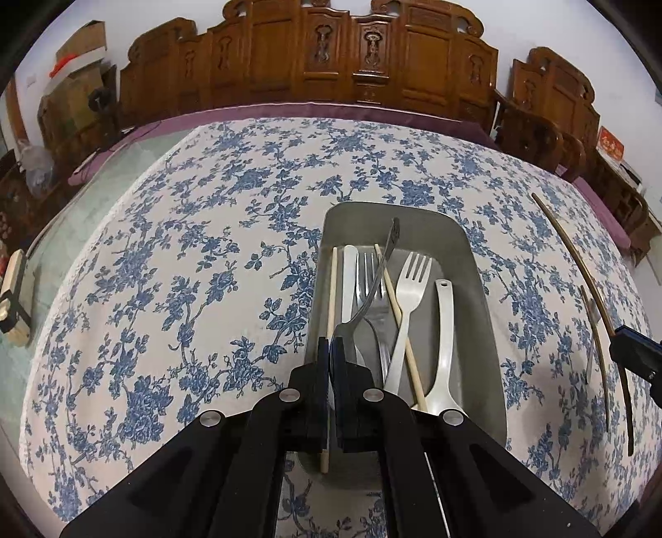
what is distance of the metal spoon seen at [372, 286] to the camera about 0.216 meters
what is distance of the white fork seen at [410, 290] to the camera about 0.205 meters
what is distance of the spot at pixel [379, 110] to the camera about 0.864 meters
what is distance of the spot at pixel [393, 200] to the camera about 0.301 meters
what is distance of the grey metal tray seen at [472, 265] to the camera about 0.185 meters
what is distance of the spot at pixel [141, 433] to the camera about 0.135 meters
